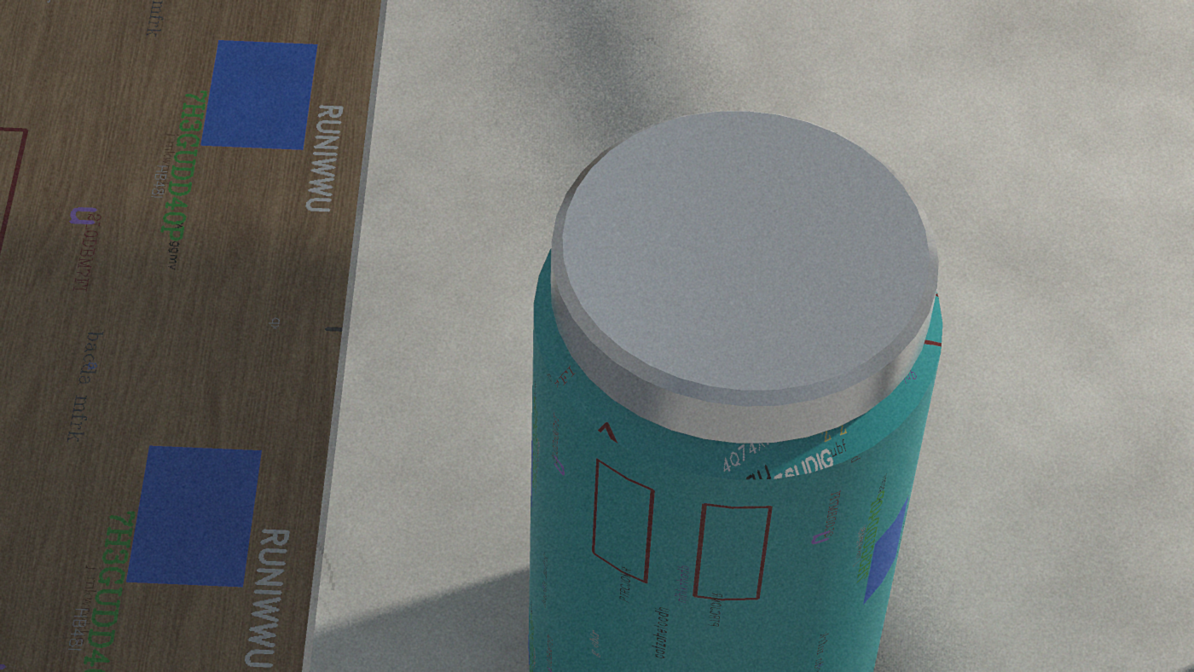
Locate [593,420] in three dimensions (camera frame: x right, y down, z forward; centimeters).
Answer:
(-0.1, 1.6, 48.4)

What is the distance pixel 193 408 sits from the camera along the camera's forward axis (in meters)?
1.504

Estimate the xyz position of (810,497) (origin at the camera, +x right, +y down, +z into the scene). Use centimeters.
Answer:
(3.9, 3.0, 48.5)

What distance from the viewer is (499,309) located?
2.187 feet

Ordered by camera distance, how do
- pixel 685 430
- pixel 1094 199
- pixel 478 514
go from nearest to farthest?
pixel 685 430 → pixel 478 514 → pixel 1094 199

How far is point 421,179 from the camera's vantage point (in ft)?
2.274

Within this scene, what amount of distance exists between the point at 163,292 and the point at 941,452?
977 mm

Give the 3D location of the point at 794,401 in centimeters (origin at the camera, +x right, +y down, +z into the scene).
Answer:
(3.5, 1.2, 46.6)

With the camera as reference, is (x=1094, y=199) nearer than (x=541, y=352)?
No

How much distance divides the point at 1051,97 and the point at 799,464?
27.0cm

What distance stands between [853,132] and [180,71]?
1.024m

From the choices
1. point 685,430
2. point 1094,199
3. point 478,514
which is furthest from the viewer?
point 1094,199

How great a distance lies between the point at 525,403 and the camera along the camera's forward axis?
2.126ft

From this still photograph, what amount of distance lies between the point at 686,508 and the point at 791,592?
3.6cm

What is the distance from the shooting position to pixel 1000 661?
1.987 ft

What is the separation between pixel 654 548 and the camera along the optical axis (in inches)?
19.69

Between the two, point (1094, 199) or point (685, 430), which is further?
point (1094, 199)

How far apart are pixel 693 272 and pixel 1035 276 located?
0.219 m

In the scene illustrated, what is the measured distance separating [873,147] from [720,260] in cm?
23.0

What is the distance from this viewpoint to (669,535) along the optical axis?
495 millimetres

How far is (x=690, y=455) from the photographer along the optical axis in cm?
47.8

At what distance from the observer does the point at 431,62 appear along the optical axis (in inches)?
28.34
